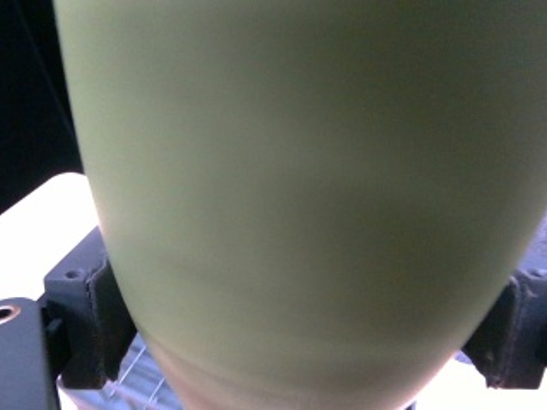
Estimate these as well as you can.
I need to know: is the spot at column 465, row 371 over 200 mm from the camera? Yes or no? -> Yes
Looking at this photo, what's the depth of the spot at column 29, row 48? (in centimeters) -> 111.3 cm
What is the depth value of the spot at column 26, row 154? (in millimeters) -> 1180 mm
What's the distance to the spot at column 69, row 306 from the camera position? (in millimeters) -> 66 mm
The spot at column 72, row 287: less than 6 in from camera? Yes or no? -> Yes
